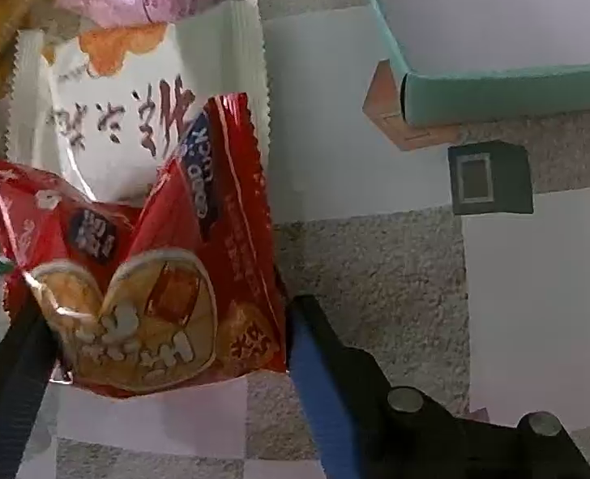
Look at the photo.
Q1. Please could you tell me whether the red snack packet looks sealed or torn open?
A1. It looks sealed.

Q2. Which is nearer to the camera, would you say: the red snack packet @ <149, 281> or the checked tablecloth @ <562, 297>?
A2. the red snack packet

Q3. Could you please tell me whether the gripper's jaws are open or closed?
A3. The gripper's jaws are open, with a wide gap between them.

Q4. what is distance of point <377, 10> to the camera
Report lengths in inches.
A4. 4.4 in

Q5. Quick one: depth of point <286, 91> in inches?
A5. 5.8 in

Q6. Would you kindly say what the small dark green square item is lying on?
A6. It is lying on the checked surface.

